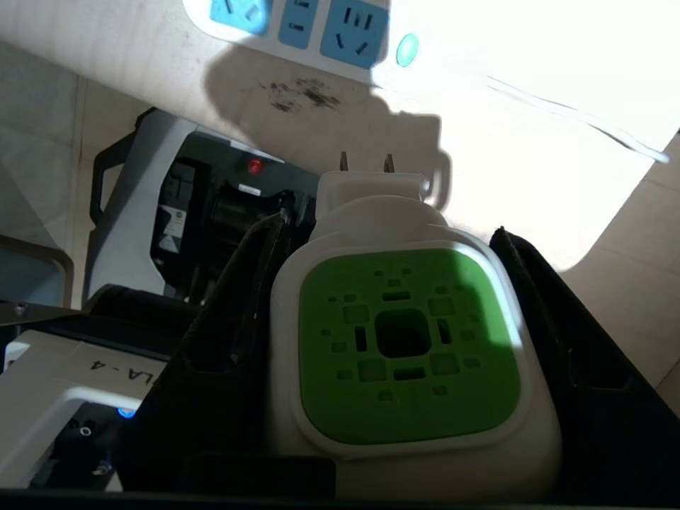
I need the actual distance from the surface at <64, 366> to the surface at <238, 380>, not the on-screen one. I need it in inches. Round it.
14 inches
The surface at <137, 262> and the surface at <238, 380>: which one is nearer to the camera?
the surface at <238, 380>
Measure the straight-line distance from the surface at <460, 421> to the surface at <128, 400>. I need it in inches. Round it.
14 inches
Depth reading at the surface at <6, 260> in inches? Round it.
48 inches
